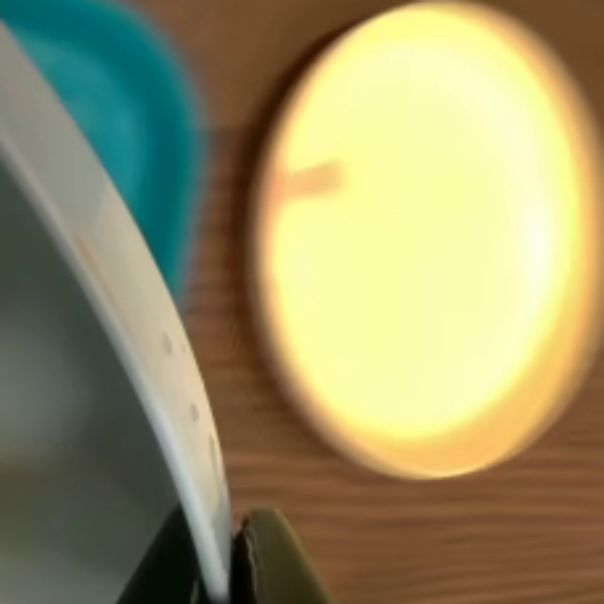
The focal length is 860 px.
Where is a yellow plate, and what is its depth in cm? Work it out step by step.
Location: (427, 242)
Edges: (430, 1), (430, 478)
Size in pixels = 478 - 1 = 477 px
Actual size ≈ 19.0 cm
Depth = focal length × actual size / size in pixels = 860 × 19.0 / 477 = 34.3 cm
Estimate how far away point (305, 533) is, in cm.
33.3
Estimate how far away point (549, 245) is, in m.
0.382
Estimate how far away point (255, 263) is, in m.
0.310
